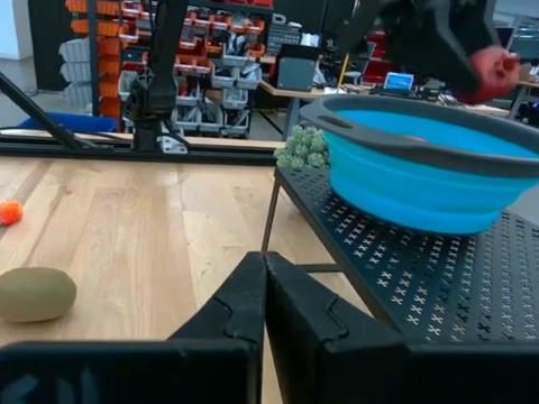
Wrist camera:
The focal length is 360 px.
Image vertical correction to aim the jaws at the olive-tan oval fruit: down
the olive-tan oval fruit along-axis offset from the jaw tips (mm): 180
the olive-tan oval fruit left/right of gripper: left
